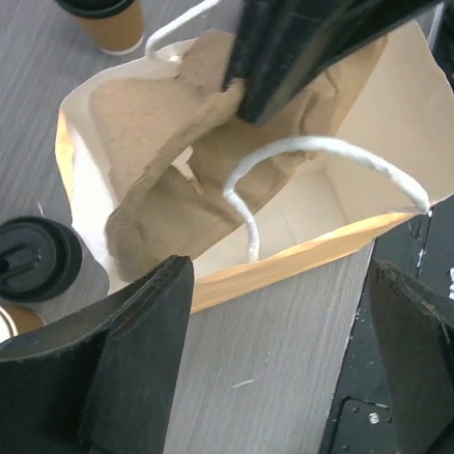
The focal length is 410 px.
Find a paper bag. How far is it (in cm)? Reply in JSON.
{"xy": [328, 204], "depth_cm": 49.1}
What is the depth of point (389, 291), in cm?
12.2
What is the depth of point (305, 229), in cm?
48.3
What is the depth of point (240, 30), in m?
0.10
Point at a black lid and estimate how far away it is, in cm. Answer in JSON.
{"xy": [31, 255], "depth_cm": 40.4}
